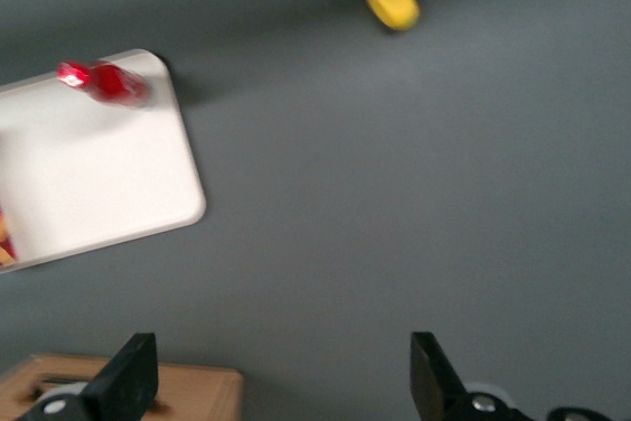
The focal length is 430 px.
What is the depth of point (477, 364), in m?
0.693
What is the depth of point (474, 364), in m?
0.693
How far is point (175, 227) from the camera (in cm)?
65.7
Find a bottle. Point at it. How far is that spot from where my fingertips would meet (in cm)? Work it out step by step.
Where the fingertips would meet: at (278, 340), depth ≈ 15.5 cm
Bottle: at (107, 84), depth ≈ 52.0 cm
Ahead = object depth − fingertip depth = 52.0 − 15.5 = 36.5 cm
Right of the fingertips ≈ -23.1 cm
Down from the fingertips ≈ -18.4 cm
Distance = √(ahead² + right² + down²) = √(36.5² + (-23.1)² + (-18.4)²) = 47.0 cm
